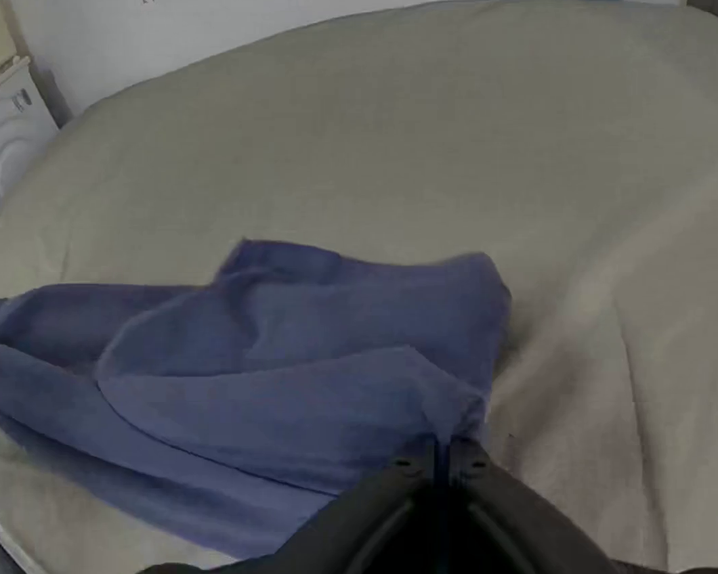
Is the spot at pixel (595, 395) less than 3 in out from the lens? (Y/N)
N
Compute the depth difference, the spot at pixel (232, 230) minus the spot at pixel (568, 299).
5.0 in
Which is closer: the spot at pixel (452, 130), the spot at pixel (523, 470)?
the spot at pixel (523, 470)
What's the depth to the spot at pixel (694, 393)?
5.4 in
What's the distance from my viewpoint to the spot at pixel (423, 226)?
10.1 in
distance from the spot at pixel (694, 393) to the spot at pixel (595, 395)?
2.2 in
